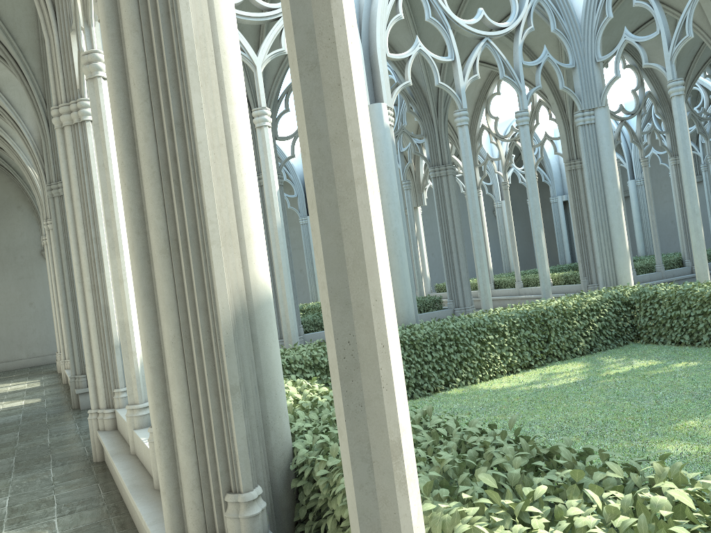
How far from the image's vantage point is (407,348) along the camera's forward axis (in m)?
7.73

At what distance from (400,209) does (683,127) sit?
4.68m

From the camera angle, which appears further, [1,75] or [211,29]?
[1,75]

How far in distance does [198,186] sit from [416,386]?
5.55 metres

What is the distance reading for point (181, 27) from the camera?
2798 millimetres

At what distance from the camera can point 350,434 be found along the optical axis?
1544 mm

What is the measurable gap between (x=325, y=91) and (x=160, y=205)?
1570 mm

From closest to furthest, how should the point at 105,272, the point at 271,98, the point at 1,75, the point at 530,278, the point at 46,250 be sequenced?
the point at 105,272 → the point at 271,98 → the point at 1,75 → the point at 46,250 → the point at 530,278

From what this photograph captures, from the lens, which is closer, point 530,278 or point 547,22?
point 547,22

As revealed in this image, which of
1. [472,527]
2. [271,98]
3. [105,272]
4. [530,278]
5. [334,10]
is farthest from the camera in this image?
[530,278]

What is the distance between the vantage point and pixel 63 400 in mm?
12224

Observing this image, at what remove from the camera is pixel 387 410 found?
1.52 m

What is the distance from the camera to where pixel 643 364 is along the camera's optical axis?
7.91 meters

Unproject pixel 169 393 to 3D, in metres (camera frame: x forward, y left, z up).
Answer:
(2.92, 0.88, -0.60)

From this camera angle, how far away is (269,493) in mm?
2992

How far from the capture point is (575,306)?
903 centimetres

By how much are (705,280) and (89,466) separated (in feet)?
28.7

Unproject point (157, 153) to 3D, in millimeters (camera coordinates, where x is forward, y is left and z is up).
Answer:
(2881, 924, 531)

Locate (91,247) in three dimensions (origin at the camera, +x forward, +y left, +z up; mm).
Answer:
(6925, 2971, 215)

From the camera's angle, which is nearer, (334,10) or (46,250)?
(334,10)

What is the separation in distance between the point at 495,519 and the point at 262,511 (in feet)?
4.24

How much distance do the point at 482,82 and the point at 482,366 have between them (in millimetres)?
14129

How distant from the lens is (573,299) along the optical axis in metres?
9.16
